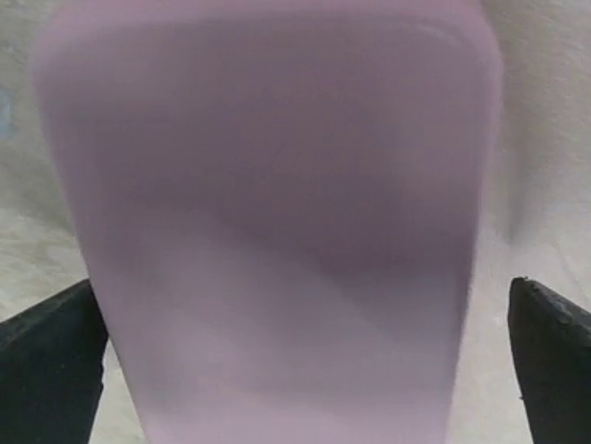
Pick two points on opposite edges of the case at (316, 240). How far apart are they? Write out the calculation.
Actual size ~ 6.5 cm
Edges: (79, 240), (475, 240)
Size in pixels = 475 - 79 = 396 px
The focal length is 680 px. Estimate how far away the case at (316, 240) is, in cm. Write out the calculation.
Depth = focal length * actual size / size in pixels = 680 * 6.5 / 396 = 11.2 cm
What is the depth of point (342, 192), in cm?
10.4
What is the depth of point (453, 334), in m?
0.126
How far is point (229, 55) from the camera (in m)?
0.090
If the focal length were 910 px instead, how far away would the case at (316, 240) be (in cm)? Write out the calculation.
Depth = focal length * actual size / size in pixels = 910 * 6.5 / 396 = 14.9 cm
